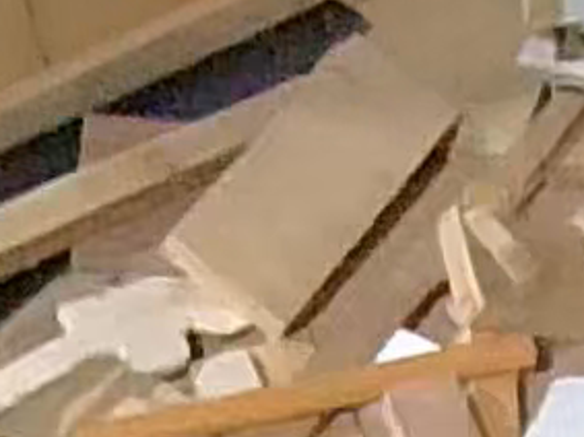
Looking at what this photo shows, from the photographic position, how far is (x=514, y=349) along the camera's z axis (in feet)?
2.030

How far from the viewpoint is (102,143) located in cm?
71.4

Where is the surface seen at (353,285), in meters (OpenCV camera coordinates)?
(0.029, 0.032, 0.661)

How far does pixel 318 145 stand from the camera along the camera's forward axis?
0.689 meters

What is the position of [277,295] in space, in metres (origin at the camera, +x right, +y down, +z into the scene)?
(-0.007, 0.037, 0.658)

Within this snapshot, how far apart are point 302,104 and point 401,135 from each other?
0.053 meters

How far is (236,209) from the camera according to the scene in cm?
67.7

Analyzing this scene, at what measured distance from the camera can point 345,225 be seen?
67.4 centimetres

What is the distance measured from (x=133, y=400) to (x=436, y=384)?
13.6 cm

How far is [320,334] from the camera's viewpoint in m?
0.646

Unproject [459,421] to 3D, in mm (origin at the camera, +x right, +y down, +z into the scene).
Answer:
(71, 86, 585)

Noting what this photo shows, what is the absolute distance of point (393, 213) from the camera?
68.5cm

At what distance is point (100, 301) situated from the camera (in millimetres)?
654

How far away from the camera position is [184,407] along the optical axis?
624 mm
